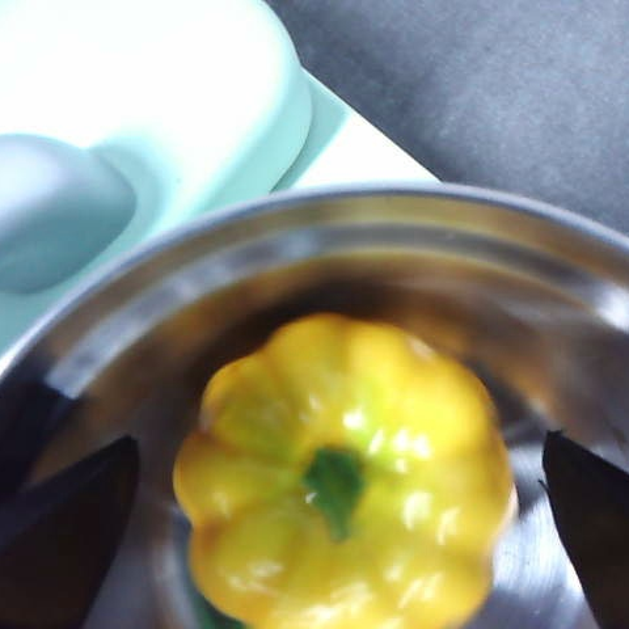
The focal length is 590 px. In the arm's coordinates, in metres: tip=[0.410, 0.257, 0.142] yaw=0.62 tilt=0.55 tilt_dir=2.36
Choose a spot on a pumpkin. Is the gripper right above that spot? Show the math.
Pumpkin: at (343, 476)
Where the gripper would land: (345, 454)
Offset right in the picture ~ 0.001 m
Offset up in the picture ~ -0.004 m
Picture right, in the arm's axes = (cos(yaw), sin(yaw)) = (cos(0.62), sin(0.62)) = (0.814, 0.581)
Picture up, in the arm's axes = (-sin(yaw), cos(yaw)) = (-0.581, 0.814)
Move = offset right * picture right + offset up * picture up = 0.001 * (0.814, 0.581) + (-0.004) * (-0.581, 0.814) = (0.003, -0.003) m
New position = tip + move = (0.410, 0.257) + (0.003, -0.003) = (0.413, 0.254) m
Length of the move = sqrt(0.003**2 + (-0.003)**2) = 0.004 m
Lined up (within 0.02 m)? 0.004 < 0.02, so yes
